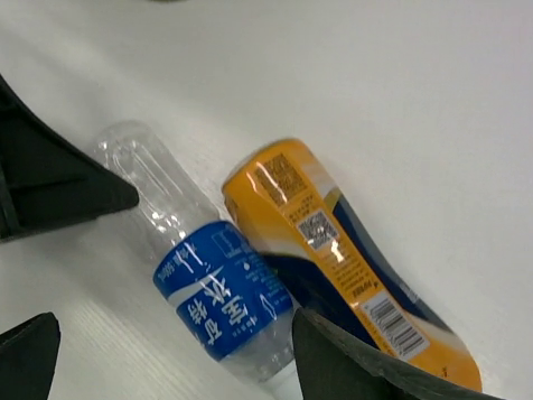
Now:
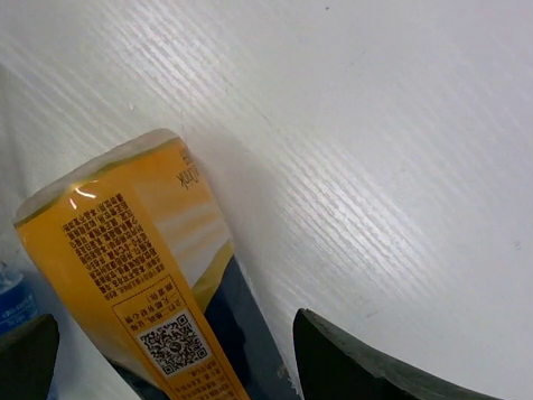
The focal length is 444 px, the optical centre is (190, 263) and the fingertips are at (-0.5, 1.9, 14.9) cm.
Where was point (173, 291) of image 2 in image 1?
[313, 199]
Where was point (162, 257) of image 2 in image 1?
[306, 181]
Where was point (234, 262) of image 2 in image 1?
[343, 196]
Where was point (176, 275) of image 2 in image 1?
[314, 191]
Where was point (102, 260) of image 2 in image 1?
[275, 185]
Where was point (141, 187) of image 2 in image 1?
[289, 151]
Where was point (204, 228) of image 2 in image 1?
[324, 175]
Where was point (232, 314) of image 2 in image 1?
[348, 217]
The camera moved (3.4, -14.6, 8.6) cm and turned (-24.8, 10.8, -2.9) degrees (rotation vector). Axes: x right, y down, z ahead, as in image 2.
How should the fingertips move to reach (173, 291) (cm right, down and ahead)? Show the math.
In image 1: (313, 199)
Lens distortion: small
Without the rotation = (313, 199) rotated by (24.8, -10.8, 2.9) degrees = (247, -13)
Shift in y = -13 - 291 = -304 px
Pixels from centre = -13 - 263 = -276 px
Depth = (focal length * move down - pixels from centre * move ahead) / shift = (444 * (-14.6) - (-276) * 8.6) / (-304) = (-6482.4 - (-2373.6)) / (-304) = -4108.8 / (-304) = 13.5 cm
Right of the camera = (x - centre x) * depth / focal length = (173 - 190) * 13.5 / 444 = -0.5 cm
Down from the camera = (y - centre y) * depth / focal length = (291 - 263) * 13.5 / 444 = 0.9 cm
Offset = (right, down, depth) - fingertips = (-0.5, 0.9, 13.5) - (-0.5, 1.9, 14.9) = (0.0, -1.0, -1.4) cm
Between the fingers? maybe
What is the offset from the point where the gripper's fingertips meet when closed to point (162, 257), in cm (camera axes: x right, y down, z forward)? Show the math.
In image 1: (306, 181)
Lens distortion: small
Without the rotation = (306, 181) rotated by (24.8, -10.8, 2.9) degrees = (242, -38)
Shift in y = -38 - 257 = -295 px
Pixels from centre = -38 - 263 = -301 px
Depth = (focal length * move down - pixels from centre * move ahead) / shift = (444 * (-14.6) - (-301) * 8.6) / (-295) = (-6482.4 - (-2588.6)) / (-295) = -3893.8 / (-295) = 13.2 cm
Right of the camera = (x - centre x) * depth / focal length = (162 - 190) * 13.2 / 444 = -0.8 cm
Down from the camera = (y - centre y) * depth / focal length = (257 - 263) * 13.2 / 444 = -0.2 cm
Offset = (right, down, depth) - fingertips = (-0.8, -0.2, 13.2) - (-0.5, 1.9, 14.9) = (-0.3, -2.1, -1.7) cm
Between the fingers? no
